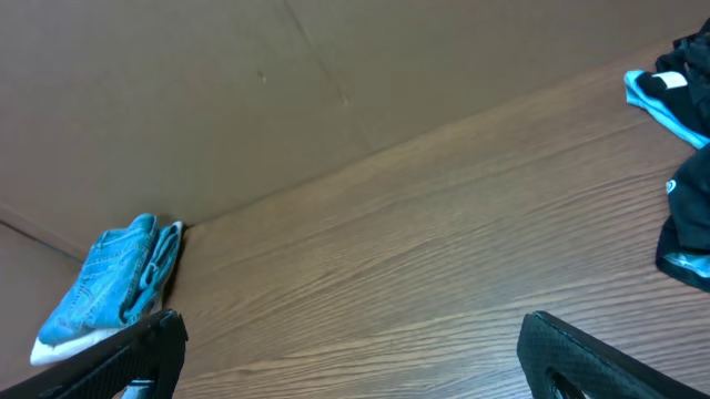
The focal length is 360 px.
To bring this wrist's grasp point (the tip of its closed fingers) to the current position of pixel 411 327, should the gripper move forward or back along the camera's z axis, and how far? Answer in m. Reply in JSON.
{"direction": "forward", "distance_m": 0.354}

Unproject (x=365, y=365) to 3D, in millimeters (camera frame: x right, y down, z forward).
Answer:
(17, 207, 443)

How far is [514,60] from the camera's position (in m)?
0.60

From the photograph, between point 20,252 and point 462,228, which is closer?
point 462,228

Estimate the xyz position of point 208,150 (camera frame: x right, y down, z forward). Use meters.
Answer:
(-0.286, -0.095, 0.713)

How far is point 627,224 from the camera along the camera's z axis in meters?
0.41

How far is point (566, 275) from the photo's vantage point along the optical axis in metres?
0.41

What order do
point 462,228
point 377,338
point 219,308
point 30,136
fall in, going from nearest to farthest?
point 377,338 → point 462,228 → point 219,308 → point 30,136

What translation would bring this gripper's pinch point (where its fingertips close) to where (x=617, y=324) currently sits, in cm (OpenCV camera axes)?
(26.3, 9.1, 25.8)

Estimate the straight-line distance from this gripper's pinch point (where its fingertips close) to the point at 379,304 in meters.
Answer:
0.41

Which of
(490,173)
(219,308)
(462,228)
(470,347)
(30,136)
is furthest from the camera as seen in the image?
(30,136)

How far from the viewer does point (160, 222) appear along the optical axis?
862 millimetres

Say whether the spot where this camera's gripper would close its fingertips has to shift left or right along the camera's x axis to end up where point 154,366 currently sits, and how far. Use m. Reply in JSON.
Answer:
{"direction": "left", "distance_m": 0.045}

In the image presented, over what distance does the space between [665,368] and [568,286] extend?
10.3 cm

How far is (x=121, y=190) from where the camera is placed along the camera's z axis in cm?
78.4

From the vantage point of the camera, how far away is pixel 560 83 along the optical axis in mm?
620

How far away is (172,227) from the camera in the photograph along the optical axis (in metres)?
0.81

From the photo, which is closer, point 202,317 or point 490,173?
point 490,173

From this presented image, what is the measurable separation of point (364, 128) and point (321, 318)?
356mm

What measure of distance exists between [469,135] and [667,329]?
39.4cm

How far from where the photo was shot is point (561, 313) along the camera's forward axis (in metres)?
0.38

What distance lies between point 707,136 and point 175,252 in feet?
2.96

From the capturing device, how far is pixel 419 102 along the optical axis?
65.0 centimetres

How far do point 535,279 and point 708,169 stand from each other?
21.4 cm

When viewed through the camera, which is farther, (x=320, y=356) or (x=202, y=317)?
(x=202, y=317)

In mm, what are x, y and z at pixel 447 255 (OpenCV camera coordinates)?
(132, 79, 495)

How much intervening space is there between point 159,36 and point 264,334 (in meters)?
0.49
